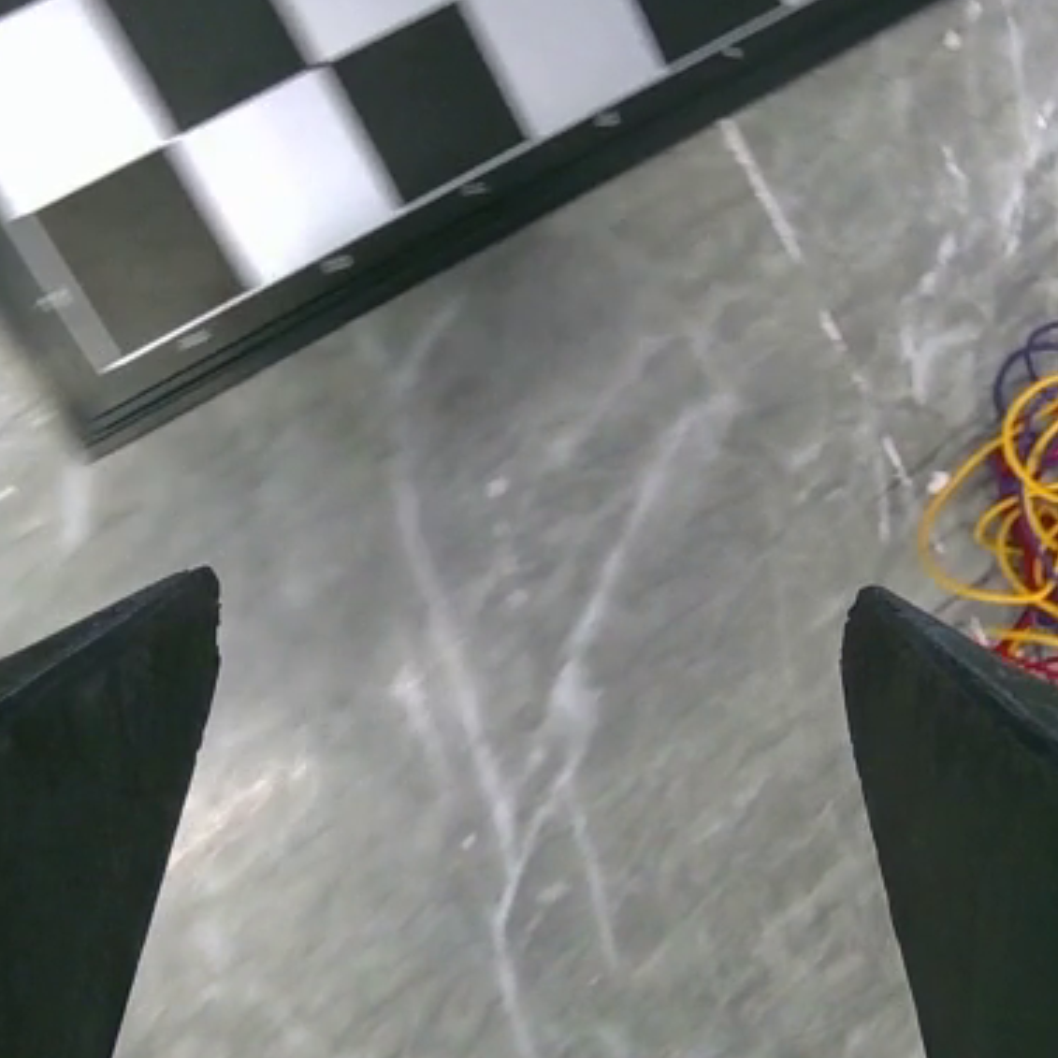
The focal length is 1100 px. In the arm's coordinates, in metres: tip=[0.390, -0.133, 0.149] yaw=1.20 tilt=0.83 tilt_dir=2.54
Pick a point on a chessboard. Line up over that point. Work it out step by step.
Chessboard: at (217, 74)
Going straight down, the gripper lands at: (420, 500)
Error right in the image ≈ -0.047 m
Error up in the image ≈ 0.096 m
Image right, in the arm's axes = (cos(yaw), sin(yaw)) = (cos(1.20), sin(1.20)) = (0.362, 0.932)
Image up, in the arm's axes = (-sin(yaw), cos(yaw)) = (-0.932, 0.362)
Move = error right × image right + error up × image up = -0.047 × (0.362, 0.932) + 0.096 × (-0.932, 0.362) = (-0.106, -0.009) m
Target = tip + move = (0.390, -0.133) + (-0.106, -0.009) = (0.284, -0.142) m
Distance to move = √((-0.106)² + (-0.009)²) = 0.106 m
Lined up before moving (within 0.02 m)? 0.106 ≥ 0.02, so no
